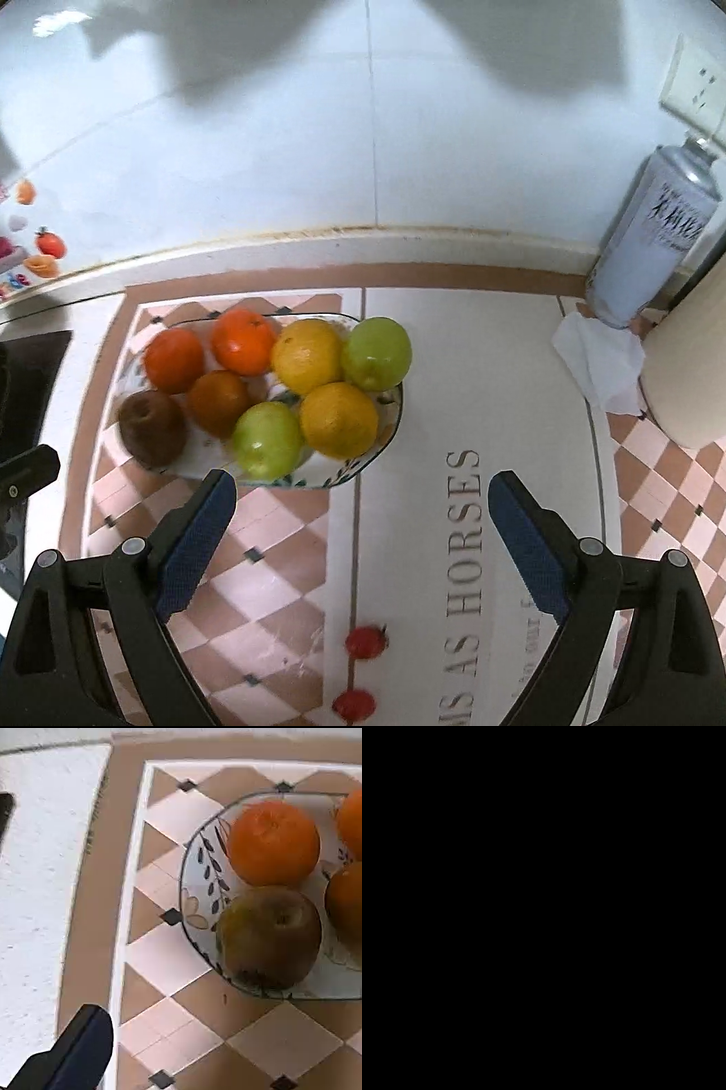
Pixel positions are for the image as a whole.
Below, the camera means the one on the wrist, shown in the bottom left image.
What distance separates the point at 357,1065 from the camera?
0.26m

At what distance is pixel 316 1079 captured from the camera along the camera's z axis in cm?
26.5

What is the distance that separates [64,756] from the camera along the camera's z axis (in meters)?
0.40

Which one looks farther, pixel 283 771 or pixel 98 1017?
pixel 283 771

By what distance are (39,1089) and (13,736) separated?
0.40 meters

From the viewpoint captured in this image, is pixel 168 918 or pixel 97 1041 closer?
pixel 97 1041

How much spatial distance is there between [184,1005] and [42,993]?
0.370ft

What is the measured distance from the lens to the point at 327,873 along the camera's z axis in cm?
30.7

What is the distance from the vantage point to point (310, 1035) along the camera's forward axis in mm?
277

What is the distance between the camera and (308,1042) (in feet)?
0.90

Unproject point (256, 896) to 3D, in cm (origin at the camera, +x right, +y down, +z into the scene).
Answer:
(4.5, -0.8, 24.9)

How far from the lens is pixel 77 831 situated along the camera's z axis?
14.29 inches

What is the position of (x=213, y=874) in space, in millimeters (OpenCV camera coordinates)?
(24, -25, 313)

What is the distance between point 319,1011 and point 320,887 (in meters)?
0.09

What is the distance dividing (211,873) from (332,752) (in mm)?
169

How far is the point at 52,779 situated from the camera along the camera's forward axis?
1.279 feet

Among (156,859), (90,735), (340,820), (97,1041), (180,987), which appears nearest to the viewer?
(97,1041)
